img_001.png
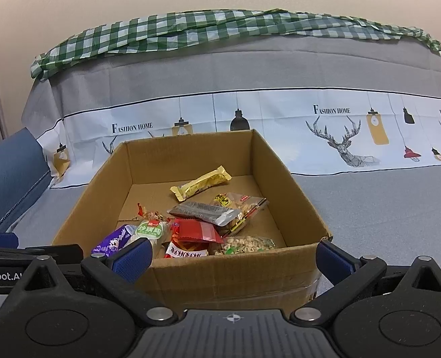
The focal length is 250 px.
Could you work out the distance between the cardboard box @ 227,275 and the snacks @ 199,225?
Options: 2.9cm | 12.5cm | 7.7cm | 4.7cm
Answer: 12.5cm
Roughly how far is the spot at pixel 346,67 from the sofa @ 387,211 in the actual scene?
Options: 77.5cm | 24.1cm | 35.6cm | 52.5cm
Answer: 52.5cm
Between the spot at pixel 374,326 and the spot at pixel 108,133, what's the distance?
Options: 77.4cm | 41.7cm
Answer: 77.4cm
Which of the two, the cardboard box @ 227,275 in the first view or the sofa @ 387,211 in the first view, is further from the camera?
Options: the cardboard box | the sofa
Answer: the sofa
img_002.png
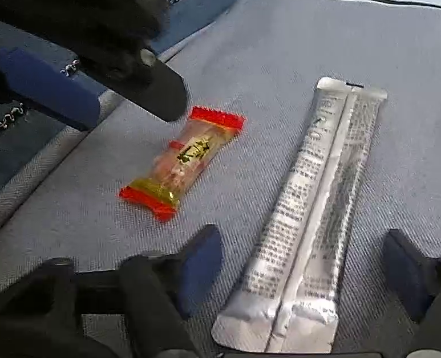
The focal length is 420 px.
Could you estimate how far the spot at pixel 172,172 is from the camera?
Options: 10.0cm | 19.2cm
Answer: 19.2cm
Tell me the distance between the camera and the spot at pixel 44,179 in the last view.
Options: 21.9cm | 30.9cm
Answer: 21.9cm
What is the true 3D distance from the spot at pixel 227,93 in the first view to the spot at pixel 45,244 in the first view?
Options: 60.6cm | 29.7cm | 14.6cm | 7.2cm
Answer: 60.6cm
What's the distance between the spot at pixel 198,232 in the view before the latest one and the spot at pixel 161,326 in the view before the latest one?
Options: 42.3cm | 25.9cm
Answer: 25.9cm
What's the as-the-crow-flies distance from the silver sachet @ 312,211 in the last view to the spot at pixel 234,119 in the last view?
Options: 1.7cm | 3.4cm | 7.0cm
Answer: 7.0cm
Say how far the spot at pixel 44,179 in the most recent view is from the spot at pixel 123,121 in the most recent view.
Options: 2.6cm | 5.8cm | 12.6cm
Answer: 5.8cm
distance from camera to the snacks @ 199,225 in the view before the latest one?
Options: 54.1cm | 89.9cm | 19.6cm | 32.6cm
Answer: 32.6cm
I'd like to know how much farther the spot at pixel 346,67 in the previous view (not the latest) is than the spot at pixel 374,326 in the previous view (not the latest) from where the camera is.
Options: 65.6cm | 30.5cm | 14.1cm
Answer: 65.6cm
